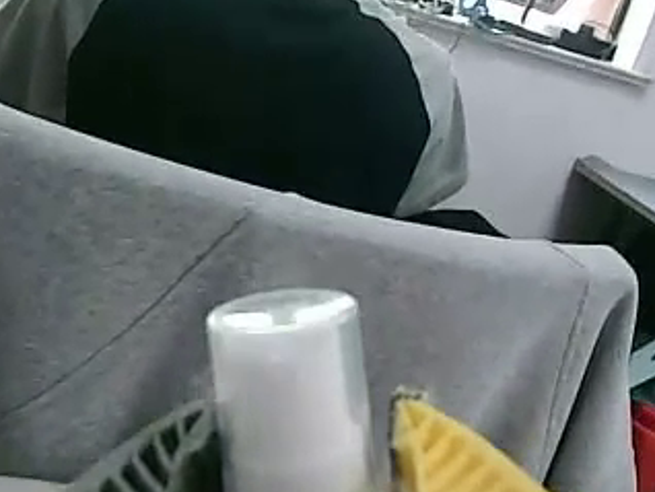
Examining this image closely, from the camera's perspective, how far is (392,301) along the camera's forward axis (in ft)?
1.691

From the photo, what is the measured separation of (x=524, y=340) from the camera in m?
0.551

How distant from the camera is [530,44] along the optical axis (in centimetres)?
177.2

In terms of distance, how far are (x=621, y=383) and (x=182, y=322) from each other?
29.0 centimetres

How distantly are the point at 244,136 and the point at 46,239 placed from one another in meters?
0.309

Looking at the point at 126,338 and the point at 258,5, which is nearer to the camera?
the point at 126,338

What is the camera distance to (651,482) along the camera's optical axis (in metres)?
1.469

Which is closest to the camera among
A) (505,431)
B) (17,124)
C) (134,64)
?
(17,124)

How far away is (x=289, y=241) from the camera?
491 mm

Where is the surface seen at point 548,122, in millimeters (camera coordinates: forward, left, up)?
(1834, -439, 245)

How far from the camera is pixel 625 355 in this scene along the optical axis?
599 millimetres

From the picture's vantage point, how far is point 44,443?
526 mm

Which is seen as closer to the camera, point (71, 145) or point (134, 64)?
point (71, 145)

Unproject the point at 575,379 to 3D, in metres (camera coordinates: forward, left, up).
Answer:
(0.587, -0.156, -0.084)

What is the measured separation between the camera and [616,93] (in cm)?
182.3

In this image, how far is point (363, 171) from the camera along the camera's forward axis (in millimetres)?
811

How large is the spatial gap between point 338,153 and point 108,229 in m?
0.343

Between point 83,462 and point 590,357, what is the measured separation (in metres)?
0.313

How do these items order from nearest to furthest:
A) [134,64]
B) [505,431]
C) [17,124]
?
1. [17,124]
2. [505,431]
3. [134,64]

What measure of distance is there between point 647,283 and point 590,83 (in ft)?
1.396

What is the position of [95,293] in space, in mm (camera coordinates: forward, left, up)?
(497, 123, -25)

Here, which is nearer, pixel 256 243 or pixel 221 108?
pixel 256 243
